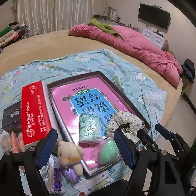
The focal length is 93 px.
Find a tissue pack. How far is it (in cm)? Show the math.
Pixel: (90, 128)
Endpoints: (79, 128), (100, 128)
Size in the image = 100 - 79 = 21 px
True size: about 5.0 cm
Distance = focal length * true size / size in the image = 93 * 5.0 / 21 = 22.1 cm
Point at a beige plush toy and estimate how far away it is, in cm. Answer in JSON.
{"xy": [70, 155], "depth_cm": 14.7}
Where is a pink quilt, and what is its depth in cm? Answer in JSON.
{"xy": [140, 46], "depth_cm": 56.7}
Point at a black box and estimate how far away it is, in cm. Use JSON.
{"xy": [11, 119], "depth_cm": 18.4}
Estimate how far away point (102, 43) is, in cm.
72.6
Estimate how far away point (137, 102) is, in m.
0.32
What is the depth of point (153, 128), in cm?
25.6
